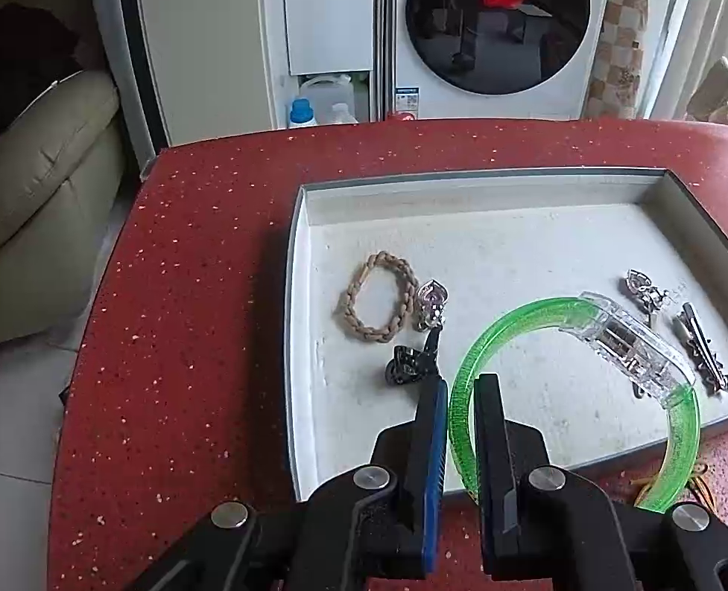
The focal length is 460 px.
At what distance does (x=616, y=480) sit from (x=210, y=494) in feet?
0.667

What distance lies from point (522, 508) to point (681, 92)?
136.3 cm

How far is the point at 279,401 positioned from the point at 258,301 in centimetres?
7.4

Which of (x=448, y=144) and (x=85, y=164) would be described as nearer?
(x=448, y=144)

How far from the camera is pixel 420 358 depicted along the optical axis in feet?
0.751

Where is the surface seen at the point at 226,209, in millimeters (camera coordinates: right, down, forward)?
(-112, -67, 355)

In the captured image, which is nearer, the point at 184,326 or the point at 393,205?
the point at 184,326

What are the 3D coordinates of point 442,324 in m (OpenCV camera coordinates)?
(0.045, 0.017, 0.259)

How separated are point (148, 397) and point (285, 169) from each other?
0.225 metres

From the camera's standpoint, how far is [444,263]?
0.293m

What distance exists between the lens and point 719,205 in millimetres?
323

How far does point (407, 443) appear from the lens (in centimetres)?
9.6

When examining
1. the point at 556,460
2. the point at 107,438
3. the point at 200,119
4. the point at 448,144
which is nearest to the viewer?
the point at 556,460

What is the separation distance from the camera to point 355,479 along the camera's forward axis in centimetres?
8.4

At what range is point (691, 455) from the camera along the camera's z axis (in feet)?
0.327

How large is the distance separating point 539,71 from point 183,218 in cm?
112.5

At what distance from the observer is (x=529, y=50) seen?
105.8 centimetres

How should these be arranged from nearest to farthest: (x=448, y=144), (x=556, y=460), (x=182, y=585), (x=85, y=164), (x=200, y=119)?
(x=182, y=585) → (x=556, y=460) → (x=448, y=144) → (x=85, y=164) → (x=200, y=119)

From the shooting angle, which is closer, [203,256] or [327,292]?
[327,292]

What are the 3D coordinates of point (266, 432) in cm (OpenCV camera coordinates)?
(-5.3, 7.1, 23.1)

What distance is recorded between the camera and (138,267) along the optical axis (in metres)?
0.321

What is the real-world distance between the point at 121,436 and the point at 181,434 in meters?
0.041

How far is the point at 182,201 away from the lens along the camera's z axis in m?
0.370
